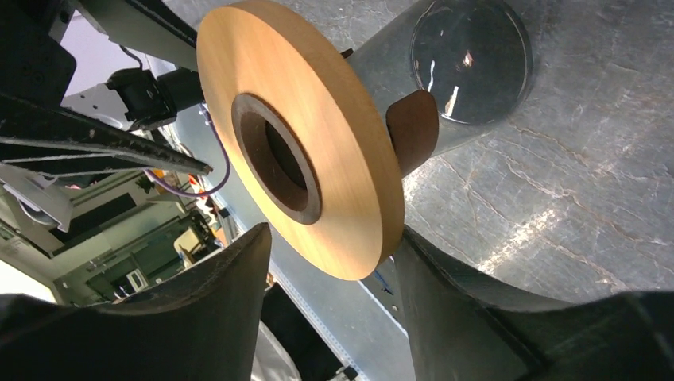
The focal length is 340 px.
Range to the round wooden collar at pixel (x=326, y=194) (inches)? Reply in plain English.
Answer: About 4.8 in from the camera.
